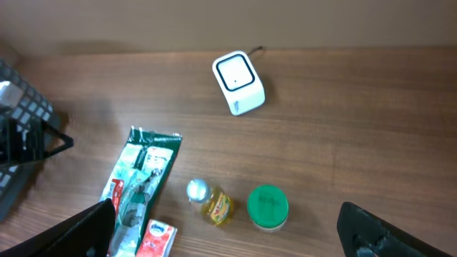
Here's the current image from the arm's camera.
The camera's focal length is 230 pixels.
the green-lidded jar at (267, 200) width (real): 6.4 cm
distance the bottle at (211, 203) to the green-lidded jar at (267, 200): 9.3 cm
